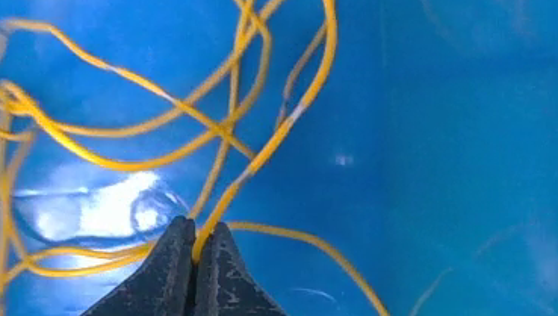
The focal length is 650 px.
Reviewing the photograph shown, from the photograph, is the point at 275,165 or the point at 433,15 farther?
the point at 275,165

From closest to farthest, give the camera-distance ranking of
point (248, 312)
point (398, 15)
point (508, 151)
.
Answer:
point (248, 312) < point (508, 151) < point (398, 15)

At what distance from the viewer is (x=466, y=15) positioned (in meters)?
0.12

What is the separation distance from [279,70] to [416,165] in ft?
0.15

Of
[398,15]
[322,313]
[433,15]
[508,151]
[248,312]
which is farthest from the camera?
[322,313]

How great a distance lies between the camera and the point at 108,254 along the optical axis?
0.18 m

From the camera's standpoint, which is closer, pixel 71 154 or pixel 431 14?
pixel 431 14

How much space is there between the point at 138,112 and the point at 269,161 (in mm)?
39

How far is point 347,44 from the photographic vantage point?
0.592ft

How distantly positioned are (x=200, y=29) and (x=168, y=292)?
98 millimetres

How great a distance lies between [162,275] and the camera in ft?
0.34

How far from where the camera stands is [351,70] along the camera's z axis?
18.1 centimetres

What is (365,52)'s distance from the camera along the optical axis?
0.18 m

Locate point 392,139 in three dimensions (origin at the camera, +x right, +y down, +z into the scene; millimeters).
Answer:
(30, -5, 179)

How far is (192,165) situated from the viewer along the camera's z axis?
182mm

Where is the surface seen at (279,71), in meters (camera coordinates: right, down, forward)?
(0.000, -0.024, 0.180)

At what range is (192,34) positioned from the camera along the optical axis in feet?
0.58

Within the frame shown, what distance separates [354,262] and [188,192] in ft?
0.17

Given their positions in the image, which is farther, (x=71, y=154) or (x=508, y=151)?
(x=71, y=154)

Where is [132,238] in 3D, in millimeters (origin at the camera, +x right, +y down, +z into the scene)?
(-42, 23, 183)

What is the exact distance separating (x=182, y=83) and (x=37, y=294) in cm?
7.3

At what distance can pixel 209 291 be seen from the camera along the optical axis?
0.10 m

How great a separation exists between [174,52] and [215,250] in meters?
0.08
